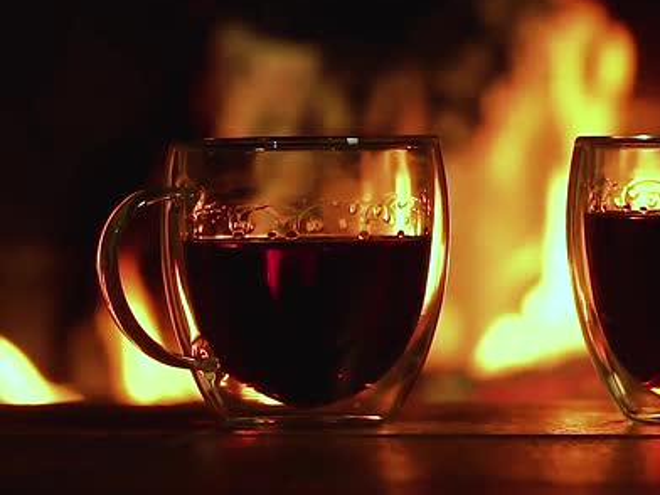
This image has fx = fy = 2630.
Operator: Find the true width of the glass cup at pixel [293, 271].
Robot: ~114 mm.
